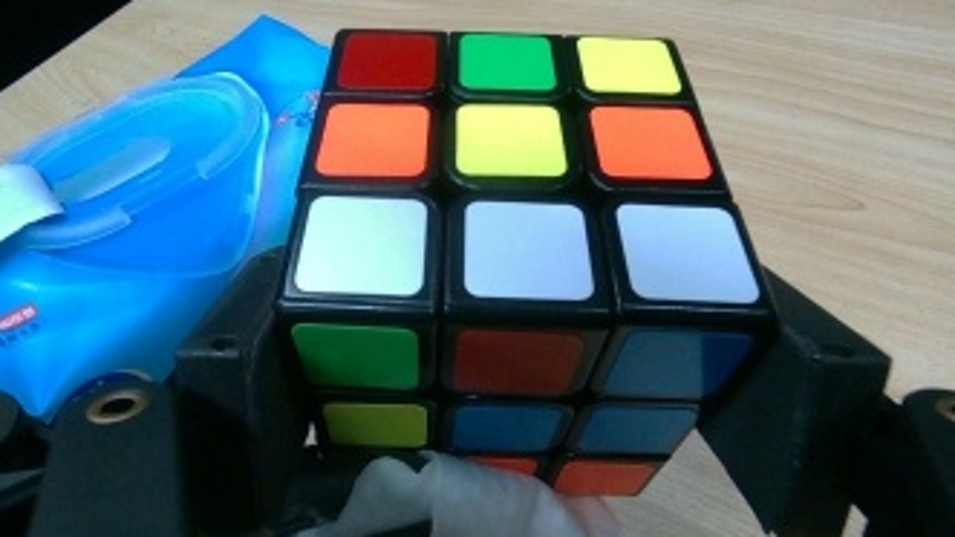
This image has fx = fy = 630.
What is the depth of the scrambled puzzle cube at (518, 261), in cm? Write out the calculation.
Physical size ≈ 5.5 cm
Edges: (291, 254), (758, 269)
Size in the image = √((758 - 291)² + (269 - 254)²) = 467 px
Distance = focal length × physical size / size in the image = 630 × 5.5 / 467 = 7.4 cm
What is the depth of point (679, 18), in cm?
34.0
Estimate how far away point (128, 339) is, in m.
0.20
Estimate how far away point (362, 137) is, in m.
0.08
